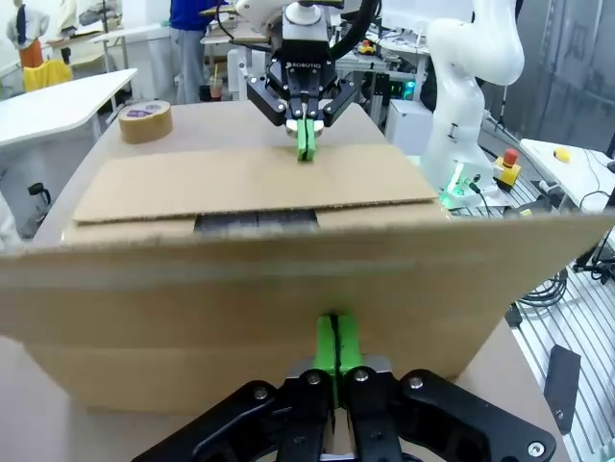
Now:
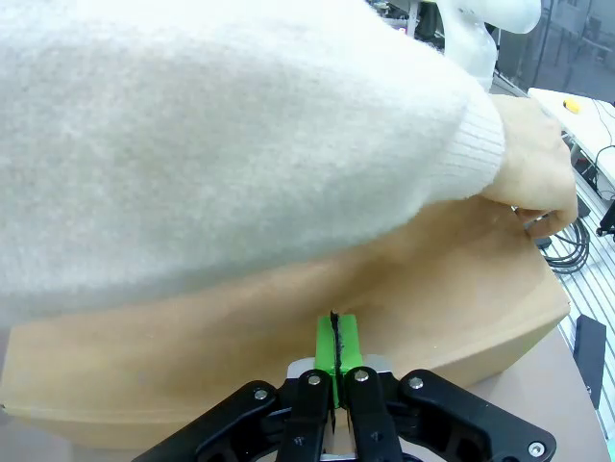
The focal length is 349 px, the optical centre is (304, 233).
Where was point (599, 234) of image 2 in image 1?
[575, 270]
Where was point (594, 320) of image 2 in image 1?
[569, 350]
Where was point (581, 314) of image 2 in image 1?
[556, 344]
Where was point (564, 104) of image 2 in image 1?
[554, 153]
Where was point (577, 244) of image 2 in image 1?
[554, 280]
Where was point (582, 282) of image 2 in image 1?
[559, 316]
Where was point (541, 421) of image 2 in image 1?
hidden
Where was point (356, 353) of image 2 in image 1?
on the gripper
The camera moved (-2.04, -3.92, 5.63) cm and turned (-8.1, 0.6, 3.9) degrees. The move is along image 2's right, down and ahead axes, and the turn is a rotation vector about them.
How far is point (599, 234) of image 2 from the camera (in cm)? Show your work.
In image 1: (575, 270)
Lens distortion: too large to triangulate
Depth ~ 45.0 cm
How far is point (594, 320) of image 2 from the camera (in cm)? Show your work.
In image 1: (569, 350)
Lens distortion: too large to triangulate
Depth ~ 40.4 cm
